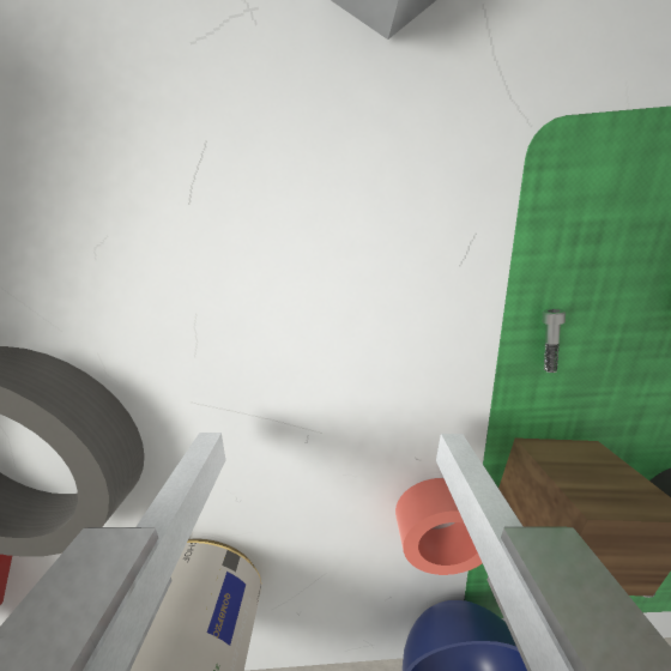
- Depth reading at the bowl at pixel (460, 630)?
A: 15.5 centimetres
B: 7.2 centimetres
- A: 15.5 centimetres
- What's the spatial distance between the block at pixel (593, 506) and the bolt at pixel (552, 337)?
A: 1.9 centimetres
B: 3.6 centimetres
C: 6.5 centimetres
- C: 6.5 centimetres
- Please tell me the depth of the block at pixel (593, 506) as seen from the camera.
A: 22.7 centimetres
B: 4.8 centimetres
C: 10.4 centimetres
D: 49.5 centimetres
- C: 10.4 centimetres
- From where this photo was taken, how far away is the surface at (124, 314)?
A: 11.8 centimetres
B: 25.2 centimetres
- A: 11.8 centimetres
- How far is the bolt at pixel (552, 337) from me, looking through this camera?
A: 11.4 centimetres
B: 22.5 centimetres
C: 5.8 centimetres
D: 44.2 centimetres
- A: 11.4 centimetres
